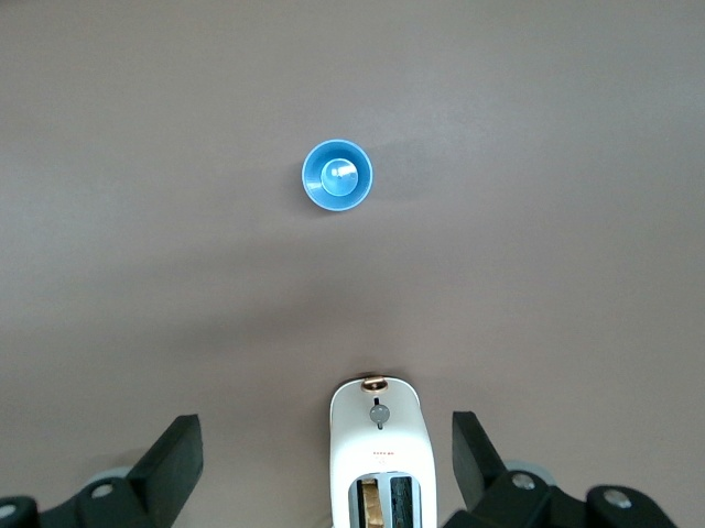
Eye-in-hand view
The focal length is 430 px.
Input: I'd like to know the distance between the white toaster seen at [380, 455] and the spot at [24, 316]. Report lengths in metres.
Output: about 0.570m
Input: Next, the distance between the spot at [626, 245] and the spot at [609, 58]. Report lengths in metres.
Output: about 0.260m
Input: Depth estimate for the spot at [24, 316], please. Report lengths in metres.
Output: about 0.642m
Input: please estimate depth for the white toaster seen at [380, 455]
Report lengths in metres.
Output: about 0.514m
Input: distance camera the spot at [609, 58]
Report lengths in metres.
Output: about 0.568m
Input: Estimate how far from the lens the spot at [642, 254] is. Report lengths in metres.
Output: about 0.619m
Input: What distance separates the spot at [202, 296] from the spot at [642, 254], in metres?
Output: about 0.652m
